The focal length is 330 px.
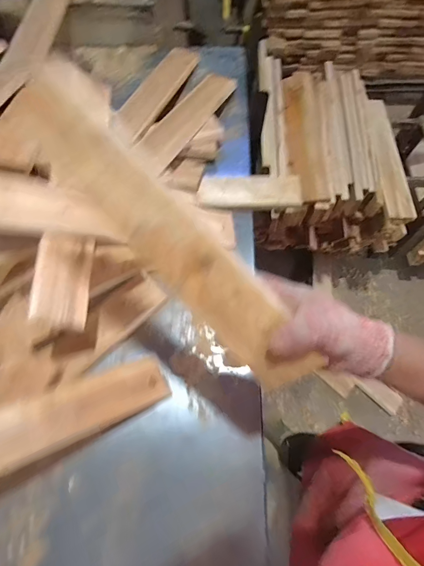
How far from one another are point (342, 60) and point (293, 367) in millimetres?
1873

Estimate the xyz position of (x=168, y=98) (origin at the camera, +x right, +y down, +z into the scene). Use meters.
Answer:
(-0.108, -0.460, 0.815)

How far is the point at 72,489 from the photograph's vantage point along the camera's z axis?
1.716 ft

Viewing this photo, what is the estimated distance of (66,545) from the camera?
1.648ft

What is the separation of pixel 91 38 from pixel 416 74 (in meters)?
1.641

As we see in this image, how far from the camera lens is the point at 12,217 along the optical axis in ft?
1.622

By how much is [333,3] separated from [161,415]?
1854 mm

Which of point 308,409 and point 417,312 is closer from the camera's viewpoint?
point 308,409

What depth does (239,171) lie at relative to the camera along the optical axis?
2.532 feet

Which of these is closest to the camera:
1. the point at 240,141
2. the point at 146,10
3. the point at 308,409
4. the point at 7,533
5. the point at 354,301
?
the point at 7,533

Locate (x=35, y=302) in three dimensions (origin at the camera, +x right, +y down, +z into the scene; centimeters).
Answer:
(-26.2, 2.9, 48.5)

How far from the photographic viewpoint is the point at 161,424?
55.9 centimetres

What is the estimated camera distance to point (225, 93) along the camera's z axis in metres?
0.850

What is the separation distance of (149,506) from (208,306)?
1.246 feet

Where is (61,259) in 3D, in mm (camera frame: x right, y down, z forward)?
(-238, -38, 517)

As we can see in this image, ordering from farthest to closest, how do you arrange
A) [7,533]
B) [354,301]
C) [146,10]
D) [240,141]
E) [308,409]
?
1. [354,301]
2. [308,409]
3. [146,10]
4. [240,141]
5. [7,533]

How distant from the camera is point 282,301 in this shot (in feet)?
1.110

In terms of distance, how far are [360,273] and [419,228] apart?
377mm

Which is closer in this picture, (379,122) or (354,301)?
(379,122)

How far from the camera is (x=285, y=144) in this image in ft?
3.059

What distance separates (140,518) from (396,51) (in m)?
2.224

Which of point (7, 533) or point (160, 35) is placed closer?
point (7, 533)

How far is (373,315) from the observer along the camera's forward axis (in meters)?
1.477
